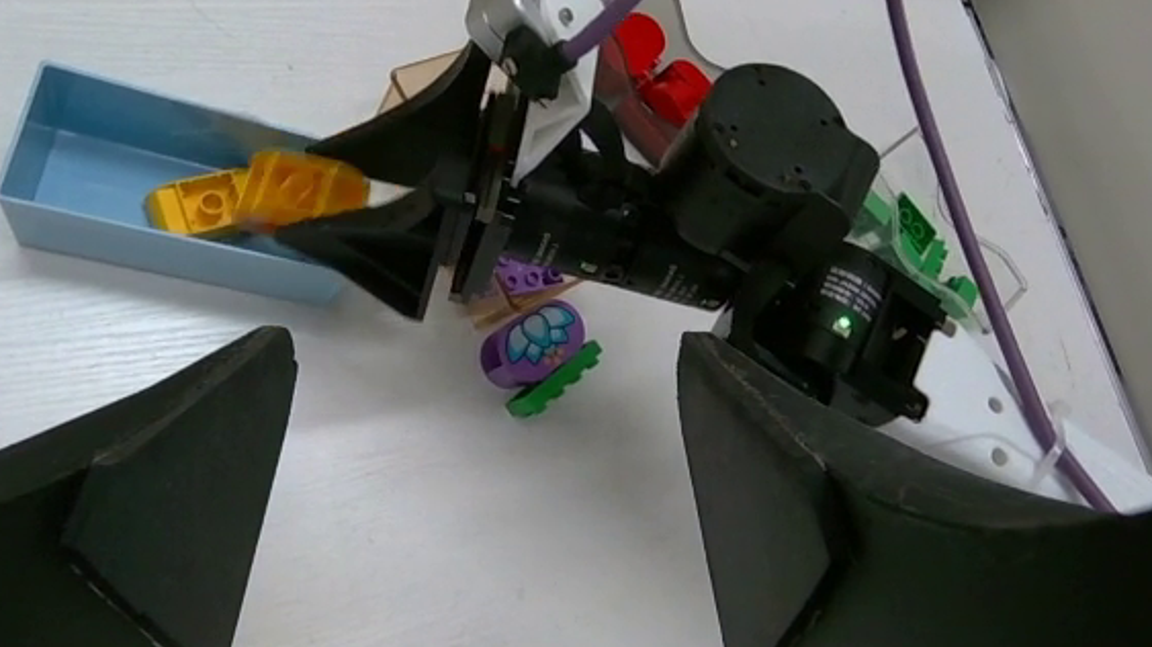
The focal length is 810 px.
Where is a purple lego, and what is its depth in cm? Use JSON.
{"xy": [518, 357], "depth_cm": 48.5}
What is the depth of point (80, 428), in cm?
9.5
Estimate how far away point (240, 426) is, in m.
0.123
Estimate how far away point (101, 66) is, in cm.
46.8
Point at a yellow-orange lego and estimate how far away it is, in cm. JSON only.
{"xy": [191, 207], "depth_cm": 44.5}
